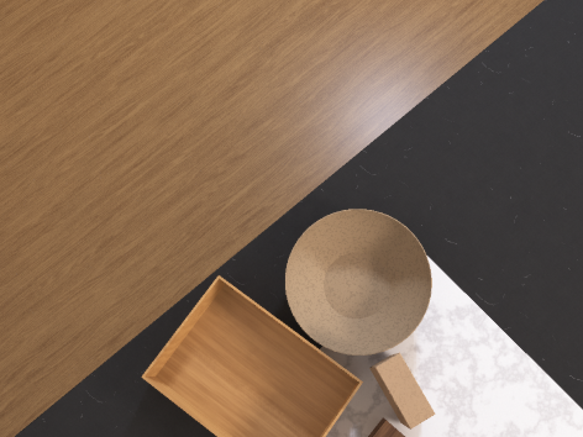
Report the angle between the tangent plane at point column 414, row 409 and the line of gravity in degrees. 90°
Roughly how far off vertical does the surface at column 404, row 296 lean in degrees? 51°
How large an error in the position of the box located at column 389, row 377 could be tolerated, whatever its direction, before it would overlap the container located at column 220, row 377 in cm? 1.9 centimetres
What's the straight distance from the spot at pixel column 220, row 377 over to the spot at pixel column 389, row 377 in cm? 24.5 centimetres
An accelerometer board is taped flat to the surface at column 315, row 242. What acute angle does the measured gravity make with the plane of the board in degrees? 44°
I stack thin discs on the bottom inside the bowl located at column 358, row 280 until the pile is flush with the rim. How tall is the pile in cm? 5.2 centimetres
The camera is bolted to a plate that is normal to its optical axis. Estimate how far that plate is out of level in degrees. 13°
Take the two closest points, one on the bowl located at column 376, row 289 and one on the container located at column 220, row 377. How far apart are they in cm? 0.6 centimetres
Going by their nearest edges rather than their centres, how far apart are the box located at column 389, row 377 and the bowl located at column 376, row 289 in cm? 0.8 centimetres
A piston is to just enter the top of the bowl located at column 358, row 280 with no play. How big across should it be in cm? 19.2 centimetres
